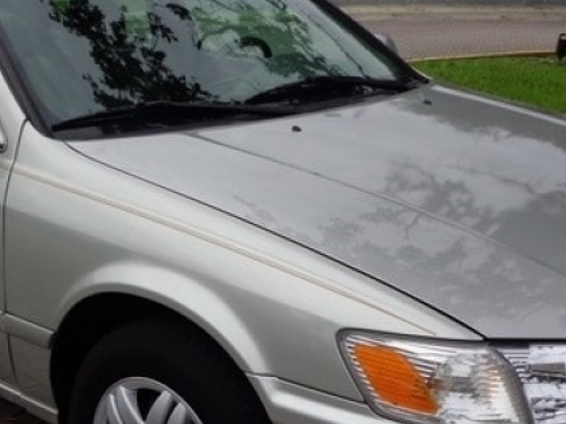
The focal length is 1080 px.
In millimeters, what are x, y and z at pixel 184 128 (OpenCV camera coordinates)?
(-278, -234, 3052)

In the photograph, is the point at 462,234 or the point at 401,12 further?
the point at 401,12

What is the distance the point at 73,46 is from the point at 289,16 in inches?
36.3

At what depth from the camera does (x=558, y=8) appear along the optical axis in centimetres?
2558

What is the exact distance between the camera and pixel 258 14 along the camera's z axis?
12.2 feet

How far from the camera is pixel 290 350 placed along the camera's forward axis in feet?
7.62

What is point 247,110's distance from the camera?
323cm

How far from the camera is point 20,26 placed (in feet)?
10.5

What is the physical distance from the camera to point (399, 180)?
111 inches

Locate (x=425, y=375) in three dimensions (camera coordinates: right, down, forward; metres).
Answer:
(0.29, 0.33, 2.21)

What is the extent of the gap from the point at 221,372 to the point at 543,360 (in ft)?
2.34

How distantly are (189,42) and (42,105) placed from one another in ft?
2.02

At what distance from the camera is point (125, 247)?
104 inches

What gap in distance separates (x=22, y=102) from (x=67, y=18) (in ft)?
1.37

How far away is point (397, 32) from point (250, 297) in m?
18.3

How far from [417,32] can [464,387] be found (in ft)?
59.7

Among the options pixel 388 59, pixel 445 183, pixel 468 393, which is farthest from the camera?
pixel 388 59

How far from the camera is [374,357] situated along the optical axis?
2.24m

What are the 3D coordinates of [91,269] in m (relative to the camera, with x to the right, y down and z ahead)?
(-0.48, 0.14, 2.70)

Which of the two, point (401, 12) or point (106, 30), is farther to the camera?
point (401, 12)

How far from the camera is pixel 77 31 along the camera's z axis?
326cm

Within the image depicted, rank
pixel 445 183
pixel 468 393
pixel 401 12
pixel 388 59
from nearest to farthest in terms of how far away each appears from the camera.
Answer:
pixel 468 393
pixel 445 183
pixel 388 59
pixel 401 12

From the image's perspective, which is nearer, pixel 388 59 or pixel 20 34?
pixel 20 34
